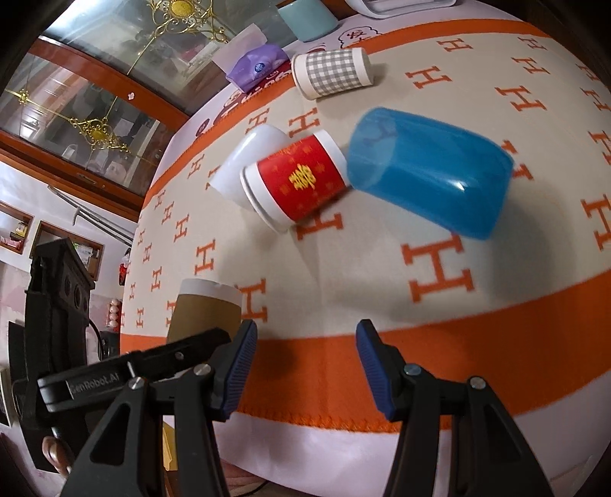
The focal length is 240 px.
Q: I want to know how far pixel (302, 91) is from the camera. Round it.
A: It's about 23 centimeters away.
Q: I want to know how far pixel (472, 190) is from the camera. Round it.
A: It's about 10 centimeters away.
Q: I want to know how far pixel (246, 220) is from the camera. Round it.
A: It's about 26 centimeters away.
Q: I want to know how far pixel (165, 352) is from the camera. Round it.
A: It's about 10 centimeters away.
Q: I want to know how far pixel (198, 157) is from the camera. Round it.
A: It's about 43 centimeters away.
